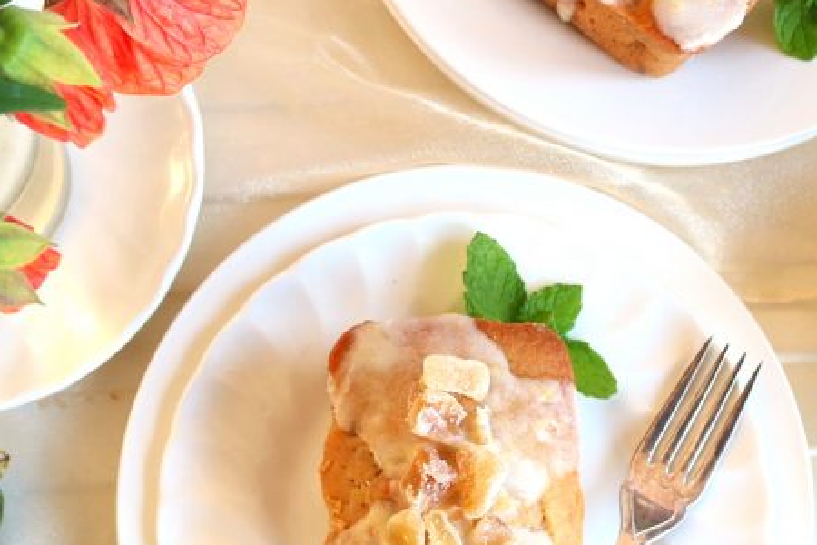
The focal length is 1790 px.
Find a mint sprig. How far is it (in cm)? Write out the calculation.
Position in the image: (532, 307)
Opposite edges: (467, 251), (616, 384)
Span in the image = sqrt((616 - 467)^2 + (384 - 251)^2) = 200 px
Real span ≈ 5.7 cm
Distance = focal length * real span / span in the image = 1790 * 5.7 / 200 = 51.0 cm
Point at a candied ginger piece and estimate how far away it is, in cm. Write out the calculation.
Position in the image: (478, 480)
Opposite edges: (478, 516), (480, 447)
Span in the image = sqrt((480 - 478)^2 + (516 - 447)^2) = 69 px
Real span ≈ 1.8 cm
Distance = focal length * real span / span in the image = 1790 * 1.8 / 69 = 46.7 cm
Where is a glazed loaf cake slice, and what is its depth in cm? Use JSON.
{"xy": [451, 511], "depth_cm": 46.5}
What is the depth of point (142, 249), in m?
0.51
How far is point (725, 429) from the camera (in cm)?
51.4
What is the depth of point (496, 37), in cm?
51.8
